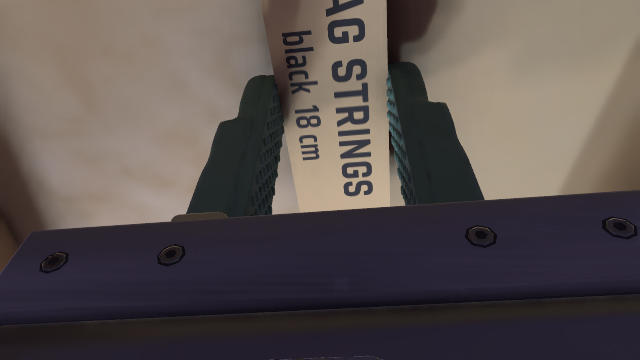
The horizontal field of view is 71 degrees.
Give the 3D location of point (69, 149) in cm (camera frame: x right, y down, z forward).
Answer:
(-10.5, -1.3, 18.8)

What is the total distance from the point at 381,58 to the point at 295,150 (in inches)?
1.86

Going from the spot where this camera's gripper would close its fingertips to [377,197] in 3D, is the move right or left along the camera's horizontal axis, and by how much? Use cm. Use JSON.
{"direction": "right", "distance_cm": 1.9}

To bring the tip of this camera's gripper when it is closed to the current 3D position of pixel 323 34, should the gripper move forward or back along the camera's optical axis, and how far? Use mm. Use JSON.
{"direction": "back", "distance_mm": 19}

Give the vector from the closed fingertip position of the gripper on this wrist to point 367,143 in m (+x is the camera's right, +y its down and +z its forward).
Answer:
(0.013, 0.017, 0.007)

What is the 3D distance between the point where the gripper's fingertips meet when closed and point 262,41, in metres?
0.032

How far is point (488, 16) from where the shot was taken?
16.1 cm

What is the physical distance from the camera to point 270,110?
140 millimetres

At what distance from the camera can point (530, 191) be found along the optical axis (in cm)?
21.4

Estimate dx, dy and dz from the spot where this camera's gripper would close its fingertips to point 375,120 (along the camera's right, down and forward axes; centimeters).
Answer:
(1.5, 0.9, 0.0)

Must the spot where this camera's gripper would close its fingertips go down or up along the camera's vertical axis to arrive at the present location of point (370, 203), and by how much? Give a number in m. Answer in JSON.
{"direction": "down", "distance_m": 0.040}

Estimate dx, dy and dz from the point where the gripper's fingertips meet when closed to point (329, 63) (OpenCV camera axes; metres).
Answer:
(-0.002, -0.008, -0.013)

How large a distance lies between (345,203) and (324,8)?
0.262 ft

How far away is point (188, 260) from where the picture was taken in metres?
0.074

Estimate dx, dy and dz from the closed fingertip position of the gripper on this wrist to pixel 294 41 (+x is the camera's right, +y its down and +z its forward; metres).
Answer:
(-0.013, -0.014, -0.017)

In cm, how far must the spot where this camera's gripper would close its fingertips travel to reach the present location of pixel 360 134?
1.8

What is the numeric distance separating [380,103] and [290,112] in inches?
1.25

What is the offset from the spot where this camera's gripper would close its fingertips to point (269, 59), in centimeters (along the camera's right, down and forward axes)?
(-2.4, -1.4, 0.7)

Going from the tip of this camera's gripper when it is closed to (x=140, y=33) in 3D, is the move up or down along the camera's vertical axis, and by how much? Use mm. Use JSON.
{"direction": "up", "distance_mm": 21}

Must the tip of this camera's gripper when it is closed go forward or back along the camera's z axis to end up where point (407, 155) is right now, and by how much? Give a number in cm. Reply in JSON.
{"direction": "back", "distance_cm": 4.9}
